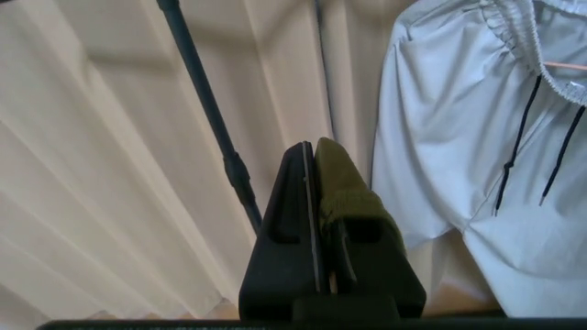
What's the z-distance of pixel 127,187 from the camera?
763 mm.

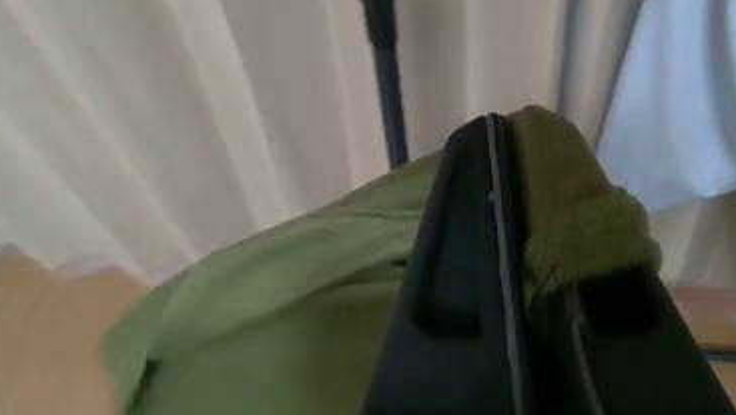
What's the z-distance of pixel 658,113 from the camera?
729 mm.

